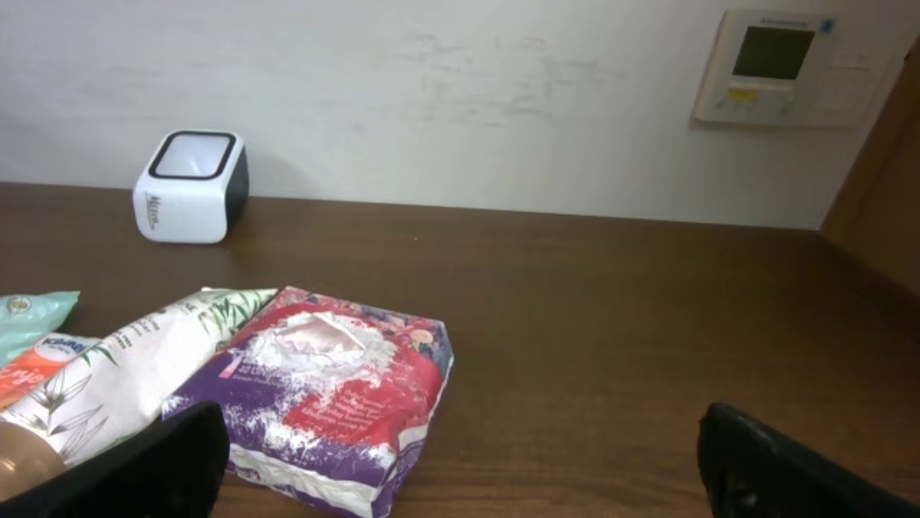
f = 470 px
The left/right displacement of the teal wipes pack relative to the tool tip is thirty centimetres left.
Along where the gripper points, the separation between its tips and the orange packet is eighteen centimetres.
